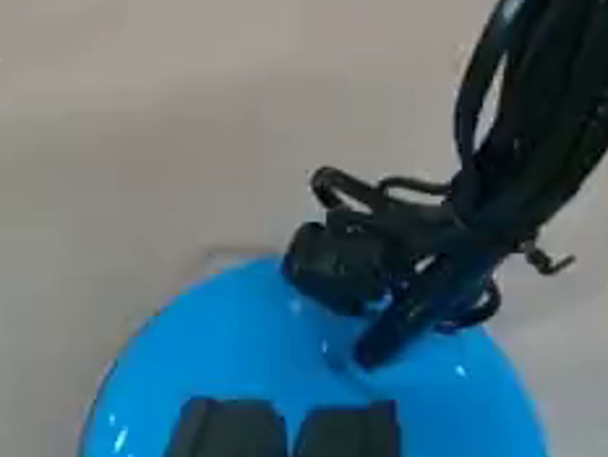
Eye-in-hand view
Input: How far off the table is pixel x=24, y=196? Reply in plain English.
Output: Relative to the table, the height of pixel x=24, y=196 is 0.0 inches.
